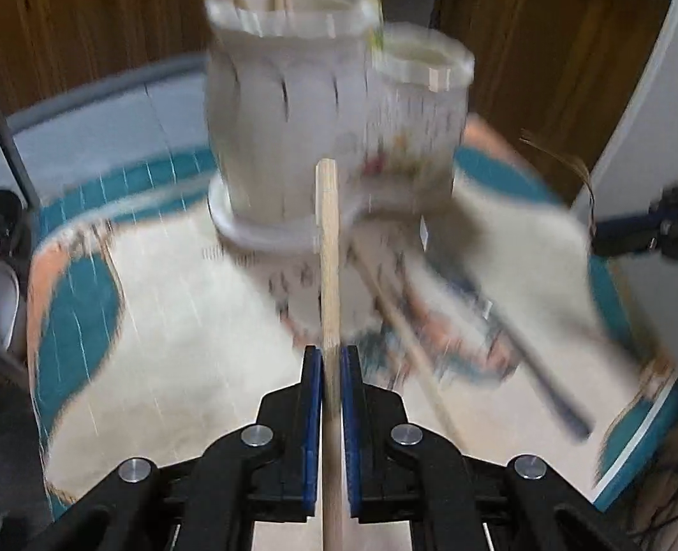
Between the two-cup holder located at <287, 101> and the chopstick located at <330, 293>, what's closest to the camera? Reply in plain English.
That would be the chopstick.
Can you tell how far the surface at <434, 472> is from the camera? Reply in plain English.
Around 6.9 centimetres.
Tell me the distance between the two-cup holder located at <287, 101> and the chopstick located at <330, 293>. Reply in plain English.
It comes to 9.2 centimetres.
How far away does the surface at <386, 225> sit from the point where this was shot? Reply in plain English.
It's roughly 28.7 centimetres from the lens.
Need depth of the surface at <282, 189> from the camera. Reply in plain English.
Approximately 20.4 centimetres.
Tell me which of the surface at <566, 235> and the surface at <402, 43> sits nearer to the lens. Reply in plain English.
Going with the surface at <402, 43>.
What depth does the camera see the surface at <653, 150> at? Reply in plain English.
Roughly 30.5 centimetres from the viewpoint.
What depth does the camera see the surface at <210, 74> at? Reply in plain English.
Approximately 17.2 centimetres.
